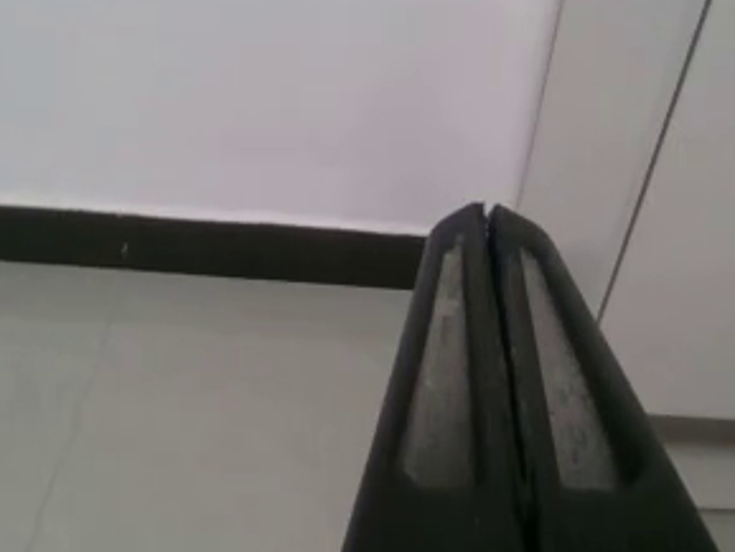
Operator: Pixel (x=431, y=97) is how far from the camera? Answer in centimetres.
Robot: 79.5 cm.
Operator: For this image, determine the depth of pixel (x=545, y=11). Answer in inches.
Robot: 29.0 in.
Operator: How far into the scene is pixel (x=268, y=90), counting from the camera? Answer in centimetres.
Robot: 79.2 cm.
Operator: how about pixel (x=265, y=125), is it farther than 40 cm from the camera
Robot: Yes.
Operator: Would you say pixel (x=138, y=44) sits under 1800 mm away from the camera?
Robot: Yes.
